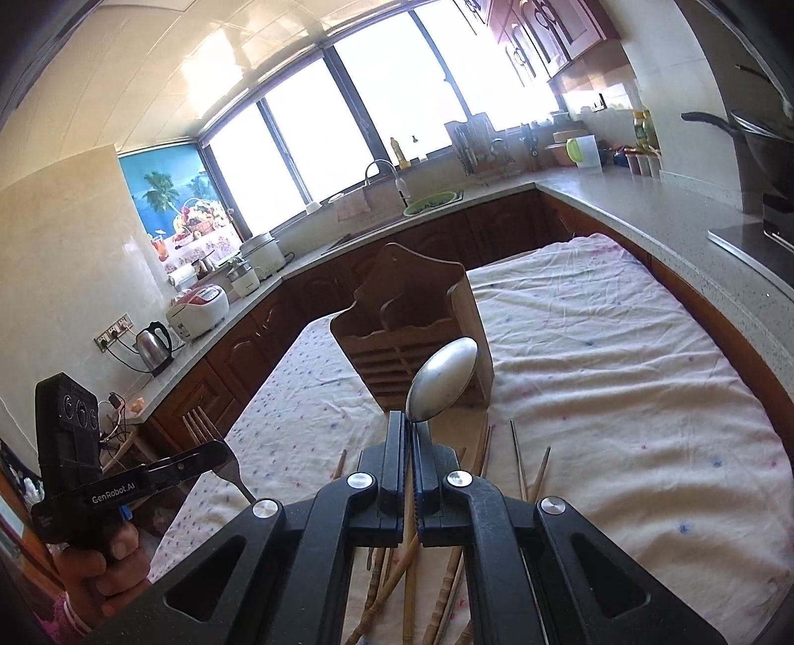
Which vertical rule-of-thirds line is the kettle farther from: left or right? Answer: right
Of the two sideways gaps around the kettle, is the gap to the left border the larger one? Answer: no
